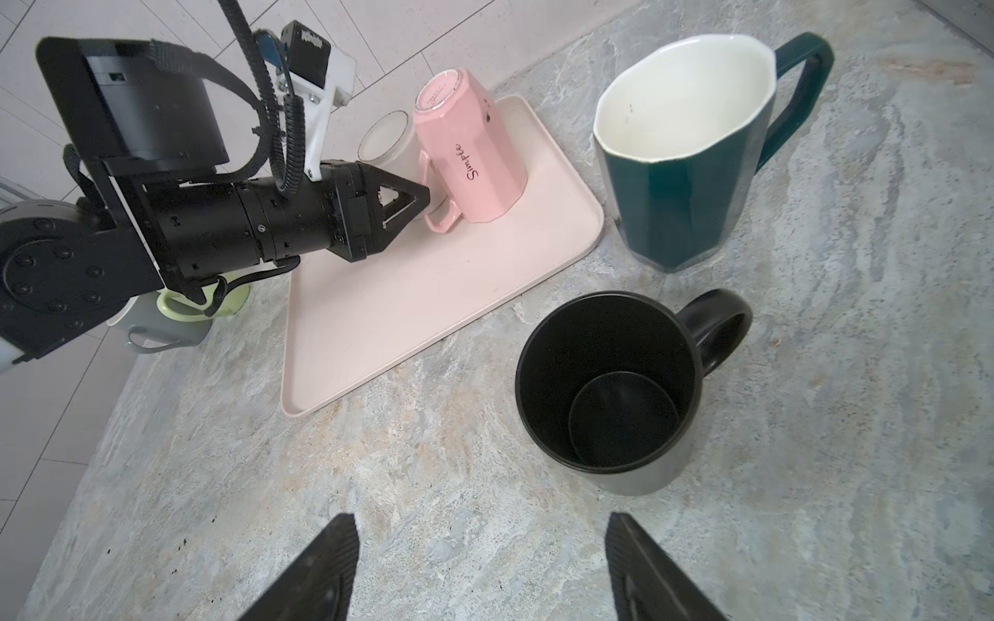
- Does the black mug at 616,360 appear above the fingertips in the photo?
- Yes.
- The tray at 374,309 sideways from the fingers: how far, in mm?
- Best guess: 127 millimeters to the left.
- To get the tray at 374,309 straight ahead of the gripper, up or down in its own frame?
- In the gripper's frame, pointing straight at the tray at 374,309 requires the gripper to move down.
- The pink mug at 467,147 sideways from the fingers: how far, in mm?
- Best guess: 16 millimeters to the left.
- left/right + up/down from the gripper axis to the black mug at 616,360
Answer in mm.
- It's 88 millimeters to the right and 33 millimeters down.
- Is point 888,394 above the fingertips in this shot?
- Yes.
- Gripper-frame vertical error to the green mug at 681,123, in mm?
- In the gripper's frame, the vertical correction needed to align with the green mug at 681,123 is 97 millimeters up.
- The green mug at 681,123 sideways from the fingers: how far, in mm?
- Best guess: 116 millimeters to the right.
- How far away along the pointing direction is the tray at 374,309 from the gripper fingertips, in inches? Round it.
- 12 inches.
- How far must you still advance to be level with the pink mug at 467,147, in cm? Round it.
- Looks like 28 centimeters.
